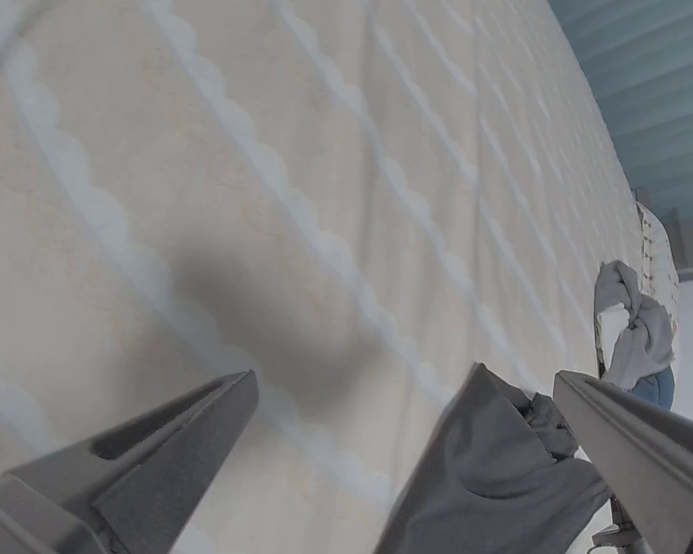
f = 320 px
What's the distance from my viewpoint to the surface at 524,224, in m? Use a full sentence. Measured from the camera, the surface at 524,224 is 0.311 meters away.
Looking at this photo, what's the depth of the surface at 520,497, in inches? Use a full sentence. Measured from the camera, the surface at 520,497 is 8.6 inches away.
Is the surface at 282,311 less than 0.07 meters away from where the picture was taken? no
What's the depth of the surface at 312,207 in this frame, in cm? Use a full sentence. Relative to the camera, the surface at 312,207 sits at a depth of 17.3 centimeters.
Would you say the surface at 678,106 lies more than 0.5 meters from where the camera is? yes
